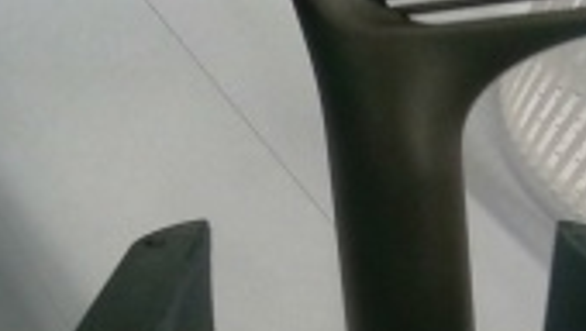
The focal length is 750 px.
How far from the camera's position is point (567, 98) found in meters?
0.260

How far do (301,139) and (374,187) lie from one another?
7.88 inches

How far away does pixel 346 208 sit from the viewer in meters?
0.079

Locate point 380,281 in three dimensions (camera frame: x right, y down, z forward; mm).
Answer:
(9, 12, 77)

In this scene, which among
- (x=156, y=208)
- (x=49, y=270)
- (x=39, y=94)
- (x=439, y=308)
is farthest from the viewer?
(x=39, y=94)

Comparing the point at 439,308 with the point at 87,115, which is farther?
the point at 87,115

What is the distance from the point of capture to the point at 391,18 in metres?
0.079

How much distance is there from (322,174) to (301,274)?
4.4cm

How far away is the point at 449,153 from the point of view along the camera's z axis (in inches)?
3.06

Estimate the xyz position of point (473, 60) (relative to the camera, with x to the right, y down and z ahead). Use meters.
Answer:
(0.019, -0.011, 0.077)

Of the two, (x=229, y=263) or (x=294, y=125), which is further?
(x=294, y=125)

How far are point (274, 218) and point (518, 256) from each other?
88 mm

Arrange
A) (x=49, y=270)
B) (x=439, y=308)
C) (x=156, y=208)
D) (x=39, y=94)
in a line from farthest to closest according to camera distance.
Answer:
(x=39, y=94) > (x=156, y=208) > (x=49, y=270) > (x=439, y=308)

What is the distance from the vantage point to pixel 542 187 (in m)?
0.281

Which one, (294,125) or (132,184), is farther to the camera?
(294,125)

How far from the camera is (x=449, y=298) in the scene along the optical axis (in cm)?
7.7

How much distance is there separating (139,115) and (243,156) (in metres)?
0.039

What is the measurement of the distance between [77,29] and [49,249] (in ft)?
0.326

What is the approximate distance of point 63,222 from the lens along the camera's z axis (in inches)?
9.18

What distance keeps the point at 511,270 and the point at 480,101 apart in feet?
0.272

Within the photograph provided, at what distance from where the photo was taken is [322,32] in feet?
0.257

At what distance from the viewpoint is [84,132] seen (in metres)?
0.258

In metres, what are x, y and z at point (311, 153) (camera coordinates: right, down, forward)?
(0.007, -0.004, 0.274)
